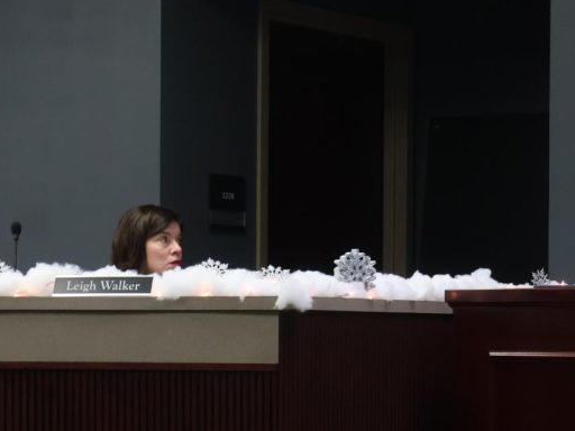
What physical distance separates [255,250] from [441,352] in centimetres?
726

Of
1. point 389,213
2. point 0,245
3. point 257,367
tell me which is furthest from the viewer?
point 389,213

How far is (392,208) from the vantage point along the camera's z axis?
16388 millimetres

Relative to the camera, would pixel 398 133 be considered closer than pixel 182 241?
No

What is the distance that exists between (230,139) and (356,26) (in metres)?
1.97

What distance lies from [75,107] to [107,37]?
0.33m

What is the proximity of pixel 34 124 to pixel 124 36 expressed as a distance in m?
0.55

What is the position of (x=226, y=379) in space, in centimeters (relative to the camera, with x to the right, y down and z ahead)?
(-13, 34, 644)

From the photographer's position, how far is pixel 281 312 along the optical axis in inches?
251

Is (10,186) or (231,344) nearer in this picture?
(231,344)

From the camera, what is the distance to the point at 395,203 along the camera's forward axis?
16388mm

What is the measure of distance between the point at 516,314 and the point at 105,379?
3.40 feet

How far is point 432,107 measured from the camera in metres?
16.5

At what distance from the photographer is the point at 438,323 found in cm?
743

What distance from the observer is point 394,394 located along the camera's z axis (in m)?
7.12

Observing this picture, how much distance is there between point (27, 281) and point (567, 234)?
640cm

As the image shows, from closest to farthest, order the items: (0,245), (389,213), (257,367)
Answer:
1. (257,367)
2. (0,245)
3. (389,213)

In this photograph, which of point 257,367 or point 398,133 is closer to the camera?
point 257,367

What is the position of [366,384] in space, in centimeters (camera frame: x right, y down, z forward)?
(17, 37, 691)

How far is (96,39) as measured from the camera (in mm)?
13664

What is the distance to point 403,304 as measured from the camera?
7203 millimetres

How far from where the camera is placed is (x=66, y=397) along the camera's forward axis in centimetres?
656

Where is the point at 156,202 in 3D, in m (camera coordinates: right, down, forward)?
(-0.56, -0.05, 13.51)
